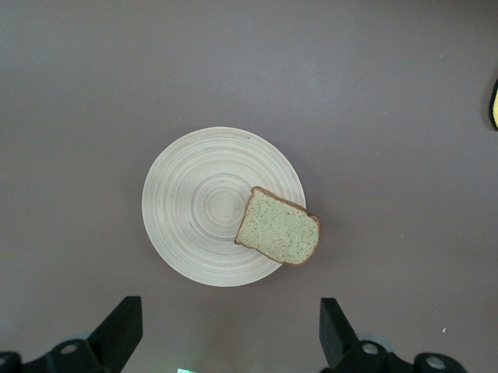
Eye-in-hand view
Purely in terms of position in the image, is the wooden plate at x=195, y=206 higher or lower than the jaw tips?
The wooden plate at x=195, y=206 is higher in the image.
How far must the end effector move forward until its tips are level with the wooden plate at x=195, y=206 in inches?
16.2 inches ahead.
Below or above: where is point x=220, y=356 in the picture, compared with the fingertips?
Point x=220, y=356 appears below the fingertips in the picture.
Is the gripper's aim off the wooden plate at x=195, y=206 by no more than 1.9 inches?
no
